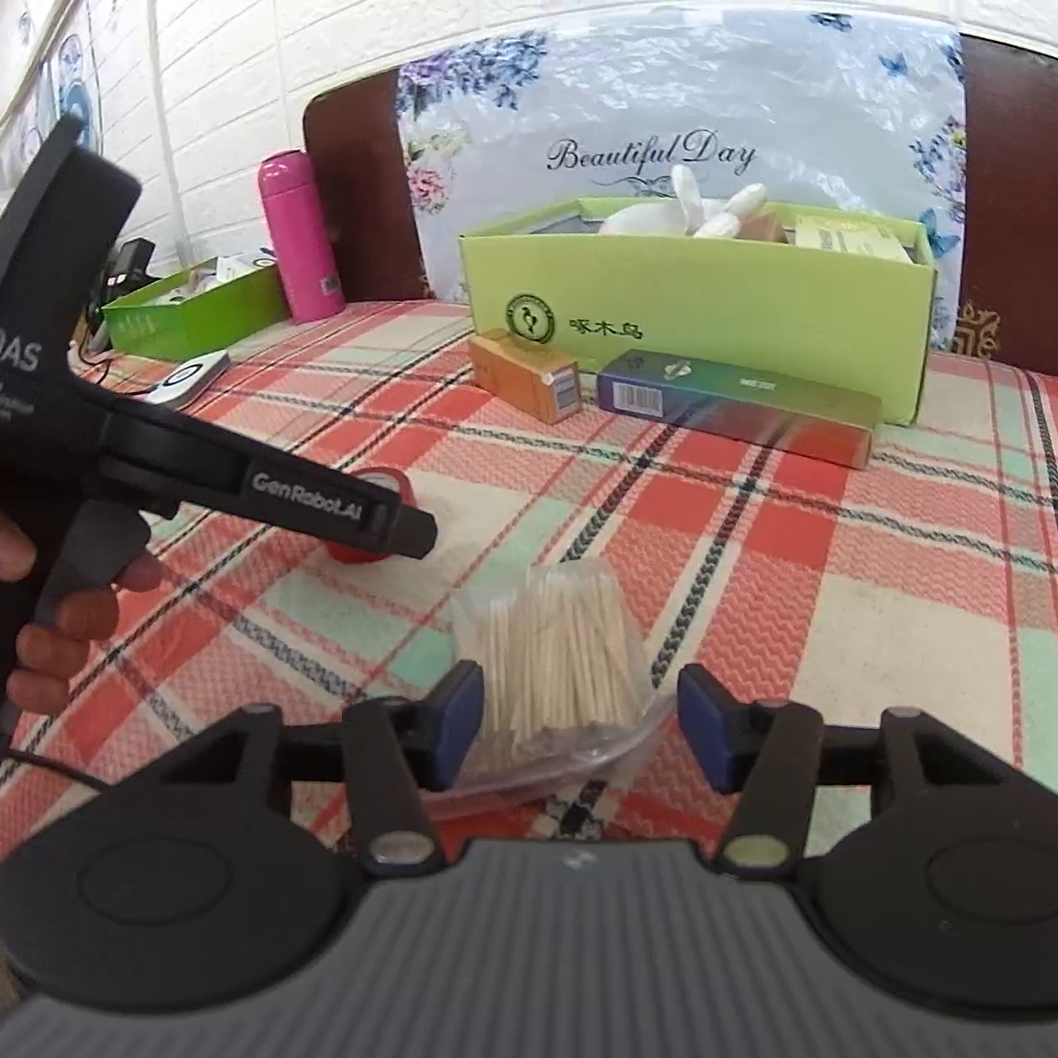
Depth reading at the pink bottle (inches)? Round it. Answer in a sentence.
Answer: The estimated depth of the pink bottle from the camera is 20 inches.
Quick check: the brown box near (537,380) wider than 2.3 inches? (yes/no)
Answer: No.
Which is closer: the brown box near (537,380), the green box near (845,321)? Answer in a sentence.
Answer: Comparing the brown box near (537,380) with the green box near (845,321), the nearer to the camera is the green box.
How distant is the green box near (845,321) from the brown box near (537,380) (inches)? Round it. Answer in a sentence.
Answer: A straight line from the brown box near (537,380) to the green box near (845,321) would be 6 inches long.
